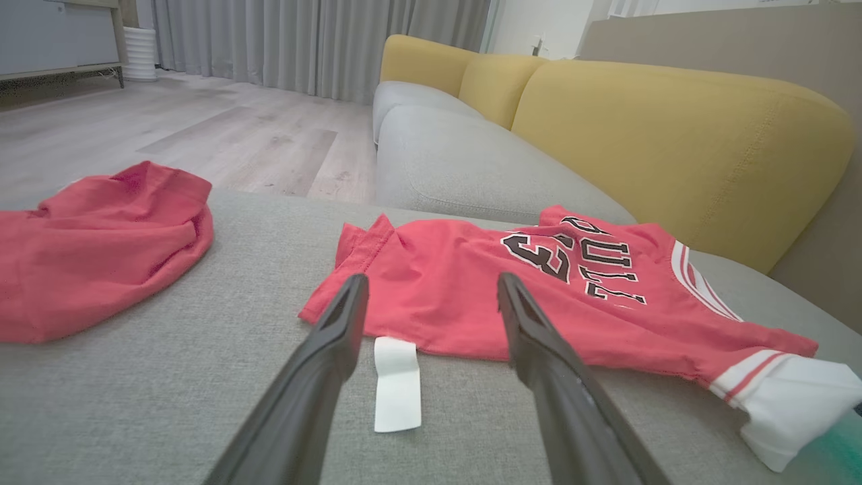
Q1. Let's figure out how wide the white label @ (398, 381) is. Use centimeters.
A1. About 2.5 centimeters

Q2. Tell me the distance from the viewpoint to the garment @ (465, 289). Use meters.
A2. About 0.254 meters

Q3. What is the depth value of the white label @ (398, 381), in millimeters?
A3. About 191 millimeters

